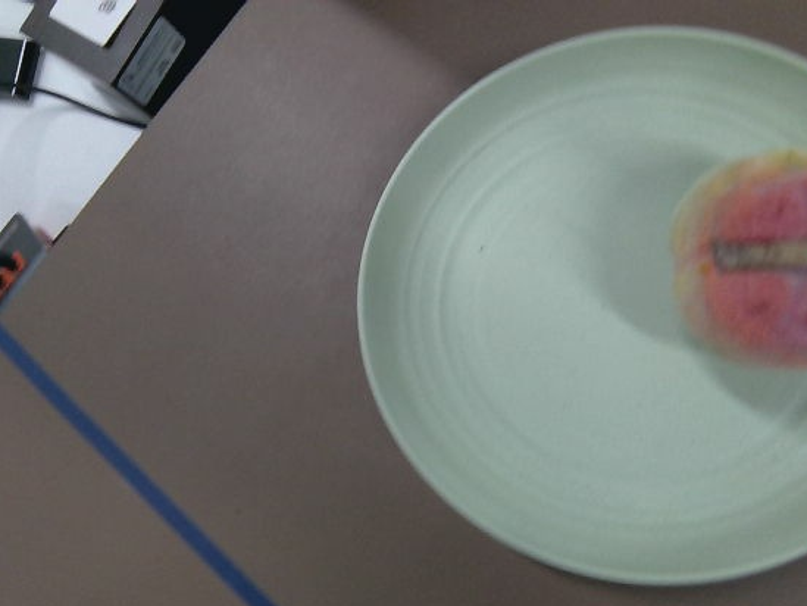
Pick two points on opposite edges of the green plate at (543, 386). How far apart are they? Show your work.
Real span ≈ 22.2 cm
Opposite edges: (613, 31), (613, 578)
Span in the image = 578 - 31 = 547 px
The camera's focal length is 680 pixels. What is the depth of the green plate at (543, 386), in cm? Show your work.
Depth = focal length × real span / span in the image = 680 × 22.2 / 547 = 27.6 cm
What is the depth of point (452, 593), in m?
0.302
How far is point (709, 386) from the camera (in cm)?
28.2
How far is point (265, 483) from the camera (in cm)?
32.4
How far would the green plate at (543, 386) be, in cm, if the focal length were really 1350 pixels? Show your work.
Depth = focal length × real span / span in the image = 1350 × 22.2 / 547 = 54.8 cm
